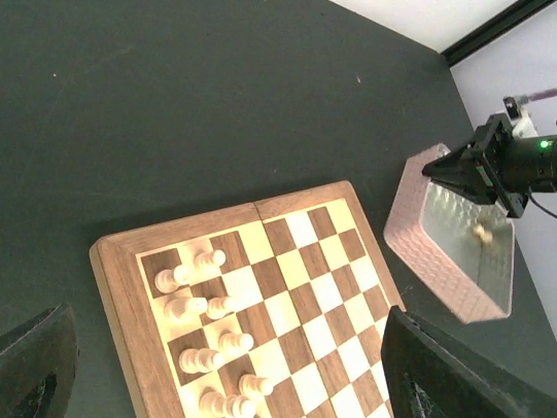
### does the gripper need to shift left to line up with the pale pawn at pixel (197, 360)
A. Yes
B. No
A.

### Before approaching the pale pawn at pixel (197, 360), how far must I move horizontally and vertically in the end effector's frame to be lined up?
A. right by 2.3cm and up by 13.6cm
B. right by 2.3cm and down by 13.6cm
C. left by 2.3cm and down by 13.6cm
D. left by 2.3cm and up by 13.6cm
C.

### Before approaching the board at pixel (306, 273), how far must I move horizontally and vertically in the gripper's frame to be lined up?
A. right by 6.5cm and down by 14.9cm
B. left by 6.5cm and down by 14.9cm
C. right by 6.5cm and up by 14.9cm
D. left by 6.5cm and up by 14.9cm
A.

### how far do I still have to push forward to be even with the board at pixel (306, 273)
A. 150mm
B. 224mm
B.

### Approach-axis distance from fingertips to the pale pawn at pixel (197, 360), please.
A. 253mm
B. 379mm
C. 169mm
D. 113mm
D.

